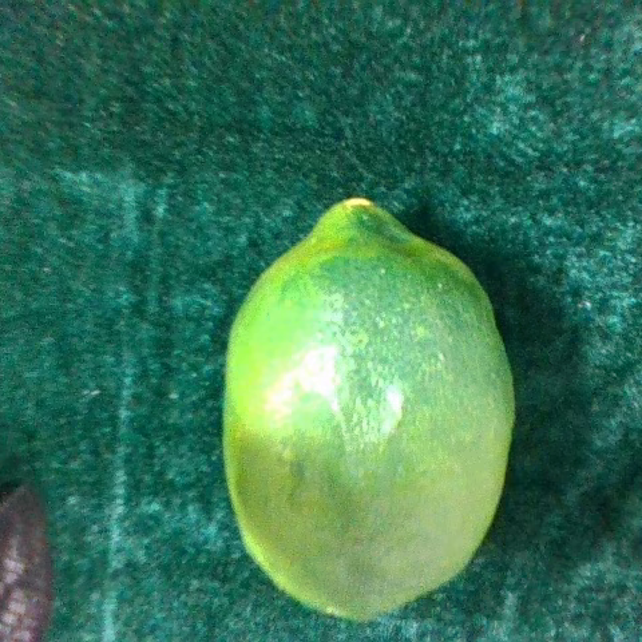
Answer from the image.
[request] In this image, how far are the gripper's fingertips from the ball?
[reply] 3.0 centimetres
